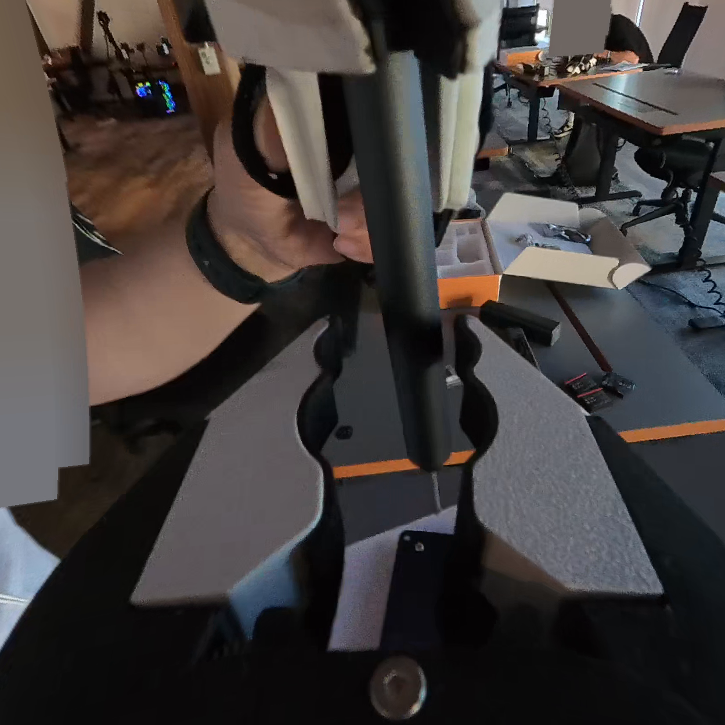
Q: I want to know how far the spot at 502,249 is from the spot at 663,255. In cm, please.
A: Approximately 187 centimeters
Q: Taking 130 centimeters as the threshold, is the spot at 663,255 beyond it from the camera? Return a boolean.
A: True
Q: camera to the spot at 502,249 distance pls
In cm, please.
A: Approximately 118 centimeters
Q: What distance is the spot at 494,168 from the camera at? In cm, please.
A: Approximately 395 centimeters
